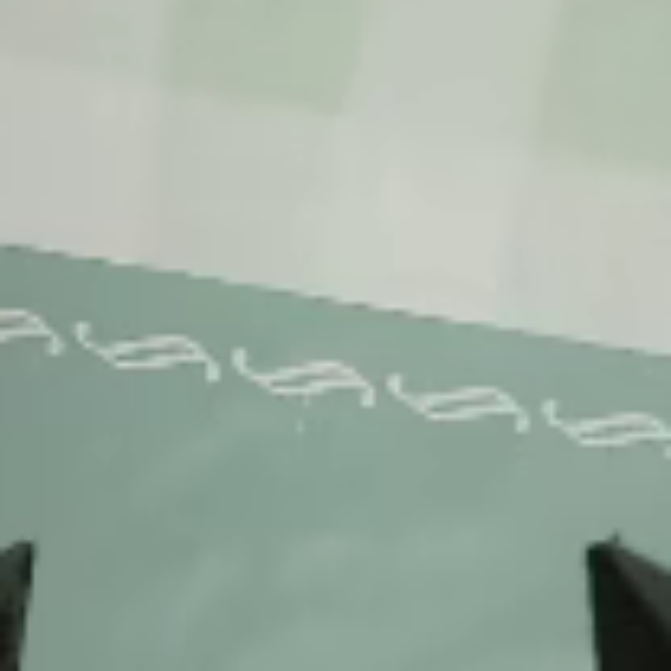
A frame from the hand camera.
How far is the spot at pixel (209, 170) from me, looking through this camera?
about 32.2 cm

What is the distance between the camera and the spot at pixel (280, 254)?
about 32.9 cm

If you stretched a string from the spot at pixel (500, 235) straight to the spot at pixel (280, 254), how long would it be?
about 4.9 cm

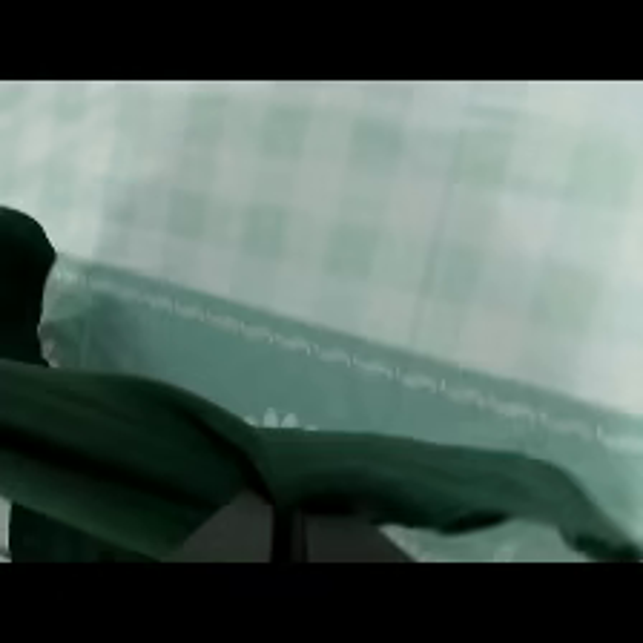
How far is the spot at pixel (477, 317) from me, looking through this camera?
about 45.8 cm

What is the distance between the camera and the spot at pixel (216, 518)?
about 15.2 cm

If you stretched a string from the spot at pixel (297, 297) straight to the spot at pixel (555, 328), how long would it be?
about 18.7 cm

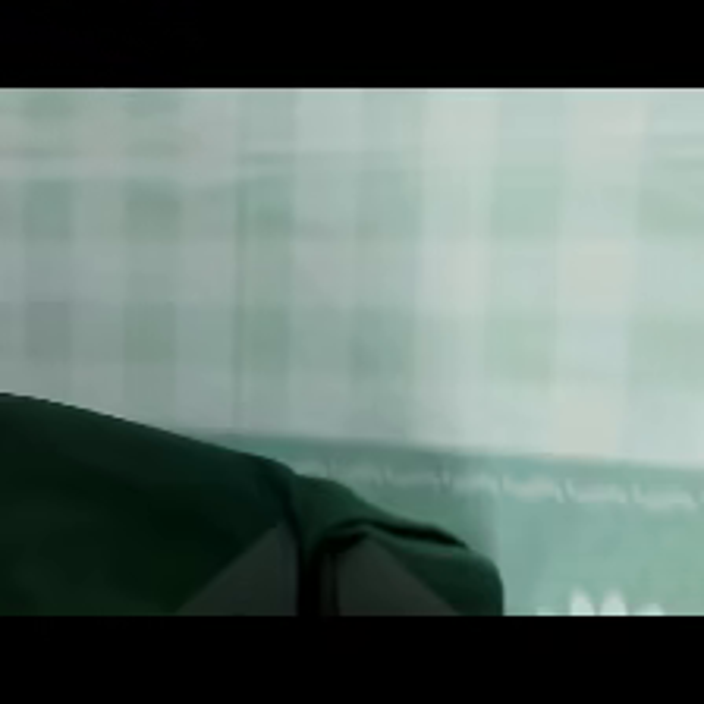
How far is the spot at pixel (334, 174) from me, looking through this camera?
about 43.0 cm

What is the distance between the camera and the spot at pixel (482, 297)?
about 41.1 cm

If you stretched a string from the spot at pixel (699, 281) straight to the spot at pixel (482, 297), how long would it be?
about 11.1 cm

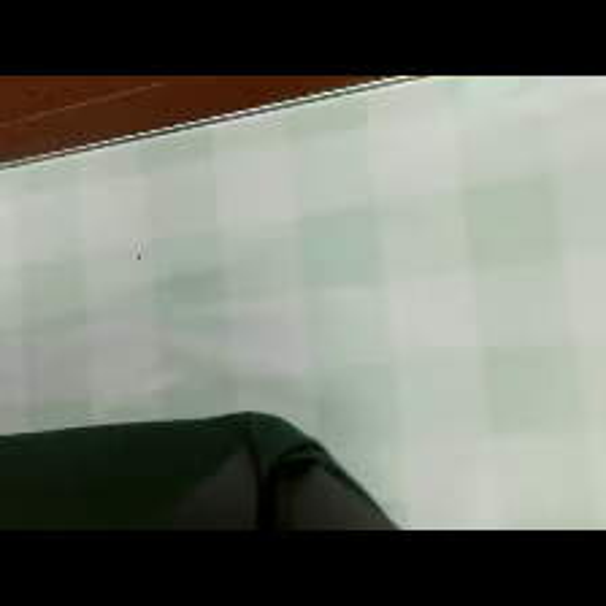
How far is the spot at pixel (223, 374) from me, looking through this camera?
about 31.2 cm

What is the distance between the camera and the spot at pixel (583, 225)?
about 27.9 cm

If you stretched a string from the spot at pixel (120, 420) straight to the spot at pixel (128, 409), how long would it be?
about 0.7 cm

